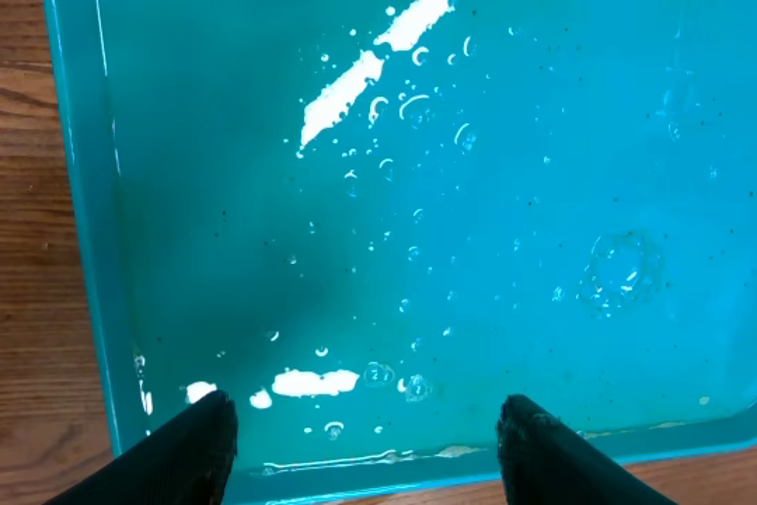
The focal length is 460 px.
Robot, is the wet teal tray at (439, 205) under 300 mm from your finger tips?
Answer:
Yes
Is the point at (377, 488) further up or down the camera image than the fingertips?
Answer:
Down
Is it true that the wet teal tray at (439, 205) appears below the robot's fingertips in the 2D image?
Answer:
No
